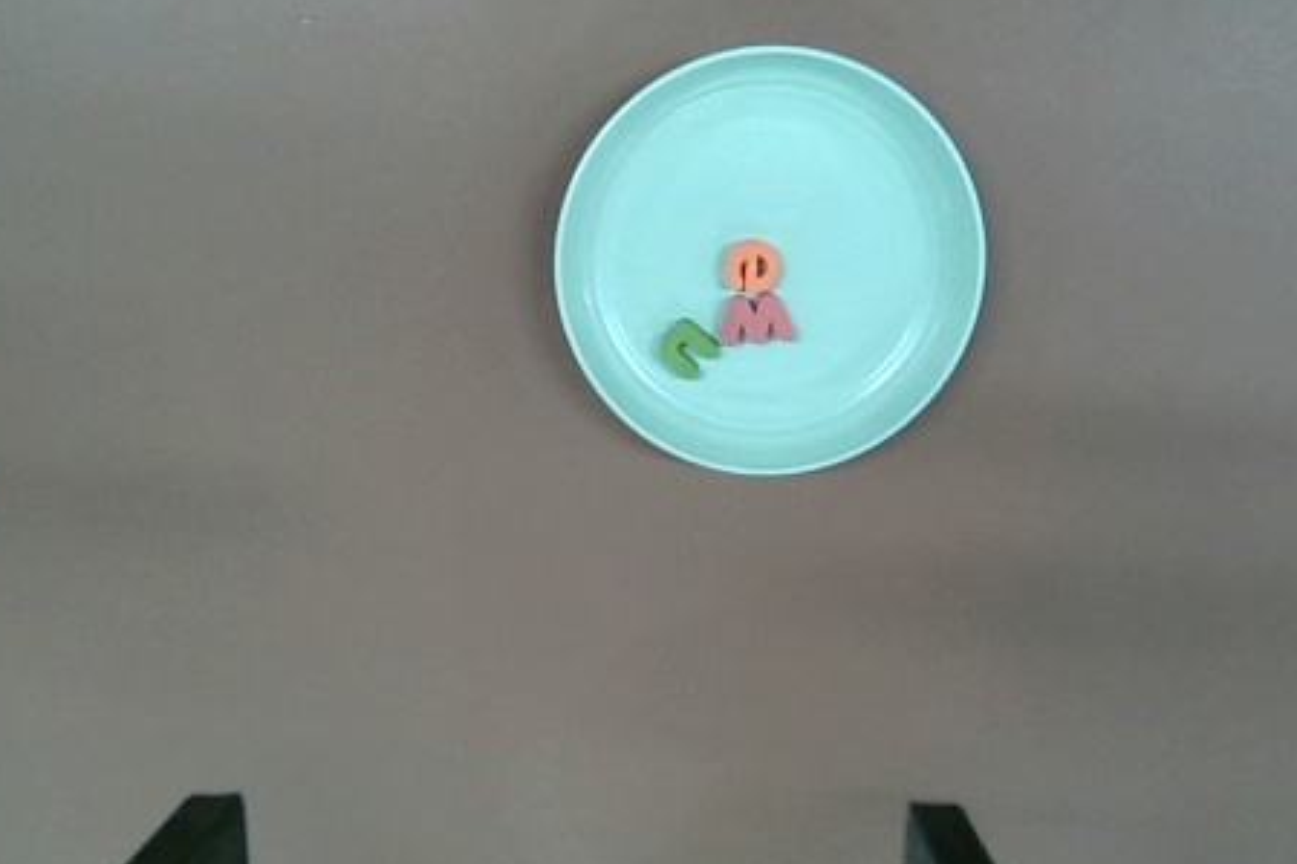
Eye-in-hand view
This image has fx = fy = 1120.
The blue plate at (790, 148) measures 19.8 cm across.
